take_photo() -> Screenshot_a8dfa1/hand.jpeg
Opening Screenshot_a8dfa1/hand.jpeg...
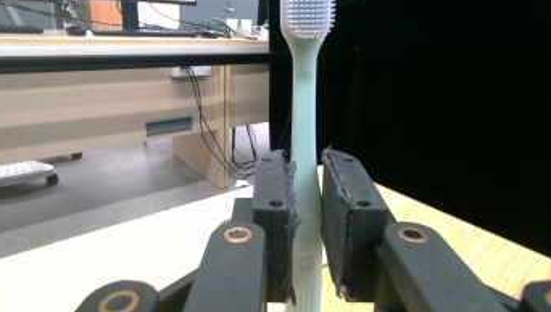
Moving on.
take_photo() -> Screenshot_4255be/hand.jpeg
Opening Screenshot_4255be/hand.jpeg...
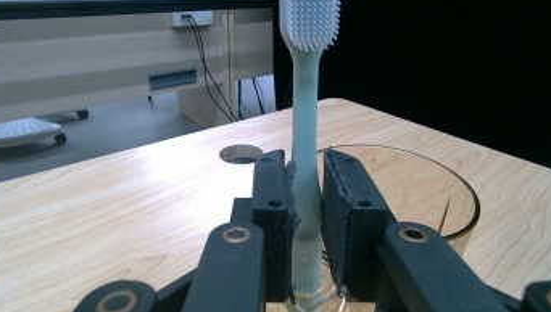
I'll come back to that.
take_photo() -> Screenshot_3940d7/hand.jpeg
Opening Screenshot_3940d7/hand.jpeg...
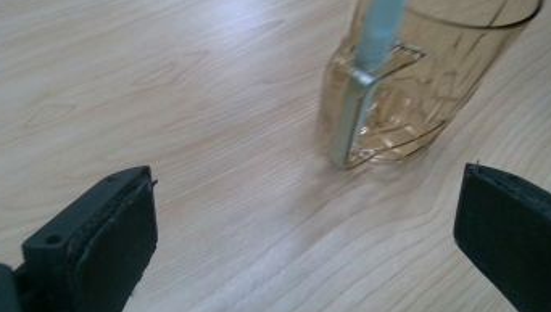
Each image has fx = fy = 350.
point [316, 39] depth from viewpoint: 28 centimeters.
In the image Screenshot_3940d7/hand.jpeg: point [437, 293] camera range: 17 centimeters.
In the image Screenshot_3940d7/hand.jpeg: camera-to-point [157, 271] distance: 17 centimeters.
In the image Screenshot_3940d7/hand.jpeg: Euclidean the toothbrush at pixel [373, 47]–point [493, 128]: 16 centimeters.
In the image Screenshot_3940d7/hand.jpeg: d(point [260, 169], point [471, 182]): 13 centimeters.
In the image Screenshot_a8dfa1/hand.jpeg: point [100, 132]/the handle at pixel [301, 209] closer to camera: The handle at pixel [301, 209].
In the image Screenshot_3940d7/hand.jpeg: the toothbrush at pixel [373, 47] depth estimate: 13 centimeters.
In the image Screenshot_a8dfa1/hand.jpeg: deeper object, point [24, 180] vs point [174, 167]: Point [174, 167].
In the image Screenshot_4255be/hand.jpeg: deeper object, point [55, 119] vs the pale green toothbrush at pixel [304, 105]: Point [55, 119].
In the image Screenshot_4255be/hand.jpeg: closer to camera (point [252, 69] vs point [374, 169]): Point [374, 169].
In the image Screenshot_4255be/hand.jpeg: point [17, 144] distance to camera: 159 centimeters.
